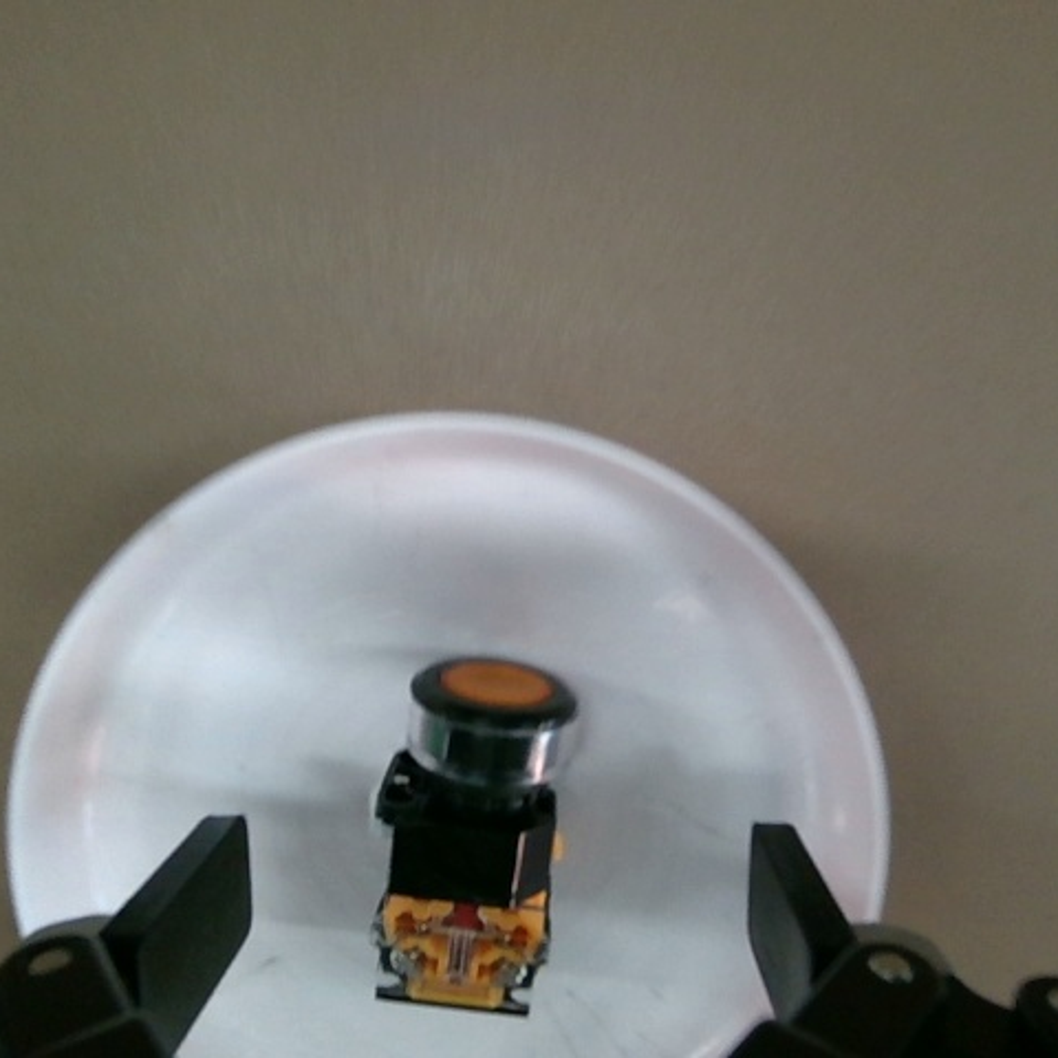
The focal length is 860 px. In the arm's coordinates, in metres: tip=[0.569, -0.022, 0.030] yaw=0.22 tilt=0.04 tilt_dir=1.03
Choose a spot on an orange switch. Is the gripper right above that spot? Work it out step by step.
Orange switch: pixel (474, 856)
Where the gripper would land: (508, 824)
Error right in the picture: about -0.007 m
Error up in the picture: about -0.007 m
Picture right, in the arm's axes = (cos(yaw), sin(yaw)) = (cos(0.22), sin(0.22)) = (0.976, 0.218)
Picture up, in the arm's axes = (-sin(yaw), cos(yaw)) = (-0.218, 0.976)
Move = error right * picture right + error up * picture up = -0.007 * (0.976, 0.218) + (-0.007) * (-0.218, 0.976) = (-0.005, -0.008) m
Goal = tip + move = (0.569, -0.022) + (-0.005, -0.008) = (0.564, -0.030) m
Length of the move = sqrt((-0.005)^2 + (-0.008)^2) = 0.009 m
Lined up (within 0.02 m)? 0.009 < 0.02, so yes
